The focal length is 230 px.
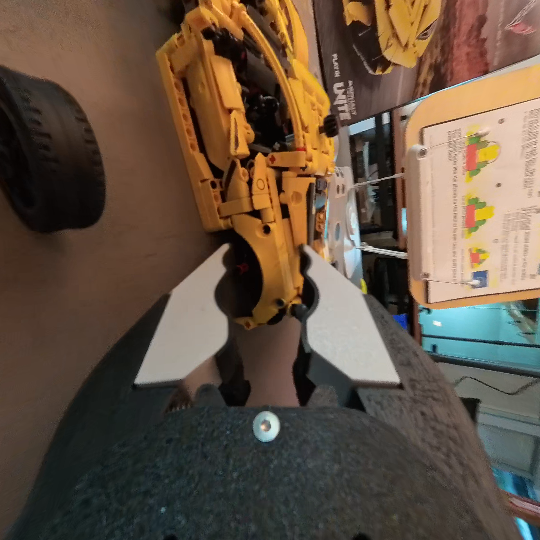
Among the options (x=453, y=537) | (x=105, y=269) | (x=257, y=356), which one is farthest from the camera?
(x=257, y=356)

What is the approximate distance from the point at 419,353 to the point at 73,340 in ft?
0.42

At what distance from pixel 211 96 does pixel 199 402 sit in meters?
0.14

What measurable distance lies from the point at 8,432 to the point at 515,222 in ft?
1.84

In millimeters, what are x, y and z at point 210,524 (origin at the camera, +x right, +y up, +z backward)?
(-10, -42, -38)

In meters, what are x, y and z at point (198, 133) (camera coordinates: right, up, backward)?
(-0.045, 0.086, -0.143)

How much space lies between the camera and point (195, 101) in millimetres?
128

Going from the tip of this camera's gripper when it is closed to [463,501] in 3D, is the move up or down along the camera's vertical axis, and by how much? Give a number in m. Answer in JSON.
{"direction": "down", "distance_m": 0.056}

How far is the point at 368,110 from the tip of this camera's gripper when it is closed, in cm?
37.7

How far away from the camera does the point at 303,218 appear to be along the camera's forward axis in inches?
5.82

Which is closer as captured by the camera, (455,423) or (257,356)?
(455,423)

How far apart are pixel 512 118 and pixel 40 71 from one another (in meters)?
0.50

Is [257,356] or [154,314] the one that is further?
[257,356]

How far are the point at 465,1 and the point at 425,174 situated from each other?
0.674ft

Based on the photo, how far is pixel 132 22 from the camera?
0.382ft

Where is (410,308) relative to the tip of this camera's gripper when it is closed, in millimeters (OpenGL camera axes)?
(1135, -327, -1673)

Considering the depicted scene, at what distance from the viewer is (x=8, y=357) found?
0.08 m

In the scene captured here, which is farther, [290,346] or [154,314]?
[290,346]

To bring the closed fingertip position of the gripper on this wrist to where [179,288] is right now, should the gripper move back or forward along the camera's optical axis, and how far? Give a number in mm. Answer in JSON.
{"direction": "back", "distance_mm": 56}

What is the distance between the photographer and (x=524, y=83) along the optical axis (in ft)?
1.00

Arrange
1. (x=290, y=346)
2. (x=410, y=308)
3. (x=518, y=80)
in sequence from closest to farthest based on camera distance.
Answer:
(x=290, y=346) → (x=518, y=80) → (x=410, y=308)

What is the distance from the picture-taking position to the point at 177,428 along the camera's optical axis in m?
0.05

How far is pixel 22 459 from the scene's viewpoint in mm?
78

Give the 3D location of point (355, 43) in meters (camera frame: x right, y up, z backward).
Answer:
(0.130, 0.344, -0.344)

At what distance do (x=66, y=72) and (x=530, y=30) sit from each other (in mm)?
496

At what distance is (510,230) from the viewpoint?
1.170 ft

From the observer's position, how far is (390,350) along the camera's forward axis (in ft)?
0.23
